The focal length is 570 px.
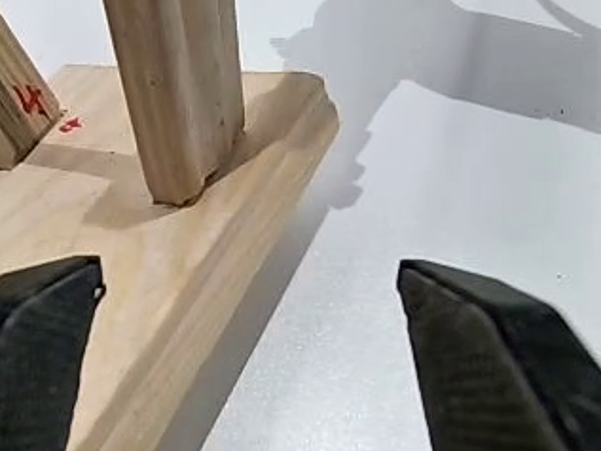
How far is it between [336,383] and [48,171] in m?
0.132

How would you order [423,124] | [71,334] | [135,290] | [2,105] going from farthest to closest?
[423,124], [2,105], [135,290], [71,334]

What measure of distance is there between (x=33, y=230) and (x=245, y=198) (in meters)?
0.072

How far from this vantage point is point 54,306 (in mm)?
77

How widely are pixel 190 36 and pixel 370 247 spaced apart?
0.116m

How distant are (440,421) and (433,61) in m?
0.256

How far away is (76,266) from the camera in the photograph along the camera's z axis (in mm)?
91

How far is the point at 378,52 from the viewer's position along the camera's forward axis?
0.315m

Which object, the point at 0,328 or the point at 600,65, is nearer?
the point at 0,328

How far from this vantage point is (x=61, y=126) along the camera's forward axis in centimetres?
23.1

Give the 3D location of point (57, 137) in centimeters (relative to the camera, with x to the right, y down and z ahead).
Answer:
(-9.7, -3.5, 22.6)

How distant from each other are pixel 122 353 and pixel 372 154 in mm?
164

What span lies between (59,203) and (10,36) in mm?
73

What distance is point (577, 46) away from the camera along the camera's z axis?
0.312 meters

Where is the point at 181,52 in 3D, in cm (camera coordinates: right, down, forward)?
(-3.2, -4.6, 15.4)

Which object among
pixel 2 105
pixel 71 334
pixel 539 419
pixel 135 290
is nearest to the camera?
pixel 539 419

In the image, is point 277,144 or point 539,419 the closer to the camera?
point 539,419

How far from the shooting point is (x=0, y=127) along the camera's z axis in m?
0.214

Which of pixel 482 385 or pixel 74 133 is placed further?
pixel 74 133

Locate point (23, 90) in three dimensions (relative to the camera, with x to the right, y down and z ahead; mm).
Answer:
(-109, -53, 221)

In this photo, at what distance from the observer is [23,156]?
22.2 centimetres

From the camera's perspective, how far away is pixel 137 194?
19.0 cm

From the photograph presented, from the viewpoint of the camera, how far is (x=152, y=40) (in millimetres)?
149
